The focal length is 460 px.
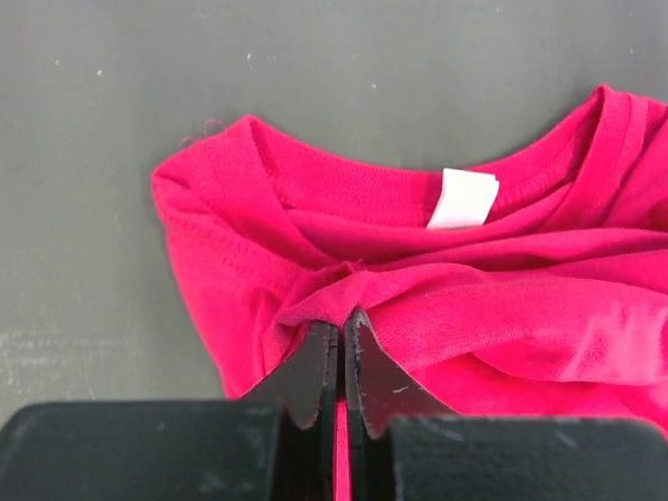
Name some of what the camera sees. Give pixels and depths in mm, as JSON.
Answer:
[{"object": "crimson-red t-shirt", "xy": [523, 299], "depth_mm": 155}]

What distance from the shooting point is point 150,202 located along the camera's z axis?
0.184 m

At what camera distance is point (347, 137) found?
203mm

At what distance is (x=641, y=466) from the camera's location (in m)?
0.030

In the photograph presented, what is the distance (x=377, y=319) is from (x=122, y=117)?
0.126m

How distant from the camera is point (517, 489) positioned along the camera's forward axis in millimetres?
30

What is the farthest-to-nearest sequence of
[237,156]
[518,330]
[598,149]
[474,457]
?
[598,149] > [237,156] > [518,330] > [474,457]

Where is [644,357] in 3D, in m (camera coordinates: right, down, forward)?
(0.112, 0.038, 0.162)

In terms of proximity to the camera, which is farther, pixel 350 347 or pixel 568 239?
pixel 568 239

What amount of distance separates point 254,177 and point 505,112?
0.128 metres

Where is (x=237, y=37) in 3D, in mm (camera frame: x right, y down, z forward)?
(-40, -88, 192)

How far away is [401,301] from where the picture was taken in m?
0.155

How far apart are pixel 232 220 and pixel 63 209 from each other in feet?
0.213

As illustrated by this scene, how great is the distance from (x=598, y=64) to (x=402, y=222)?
142 millimetres

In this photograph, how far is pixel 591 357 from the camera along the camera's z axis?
15.6 cm

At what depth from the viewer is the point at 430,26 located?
0.700 ft

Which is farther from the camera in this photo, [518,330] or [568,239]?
[568,239]

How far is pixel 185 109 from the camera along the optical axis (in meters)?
0.187
